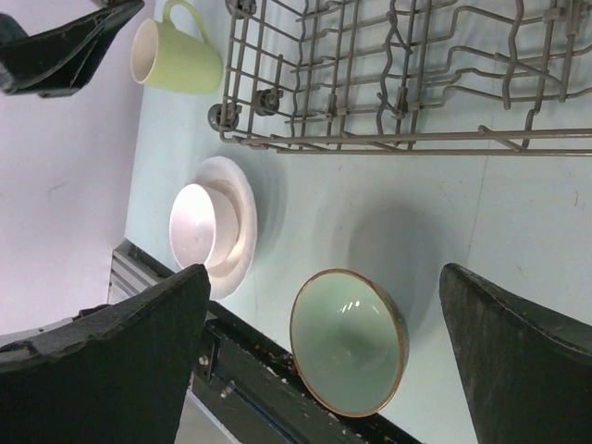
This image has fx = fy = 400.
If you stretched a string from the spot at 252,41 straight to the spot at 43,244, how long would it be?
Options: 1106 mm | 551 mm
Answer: 551 mm
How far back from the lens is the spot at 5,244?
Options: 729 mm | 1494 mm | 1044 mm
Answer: 729 mm
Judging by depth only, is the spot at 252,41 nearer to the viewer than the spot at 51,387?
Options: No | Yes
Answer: No
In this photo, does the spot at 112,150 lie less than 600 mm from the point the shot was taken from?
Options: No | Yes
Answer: No
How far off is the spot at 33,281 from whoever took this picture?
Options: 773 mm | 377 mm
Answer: 773 mm
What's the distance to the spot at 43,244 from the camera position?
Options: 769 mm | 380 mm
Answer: 769 mm
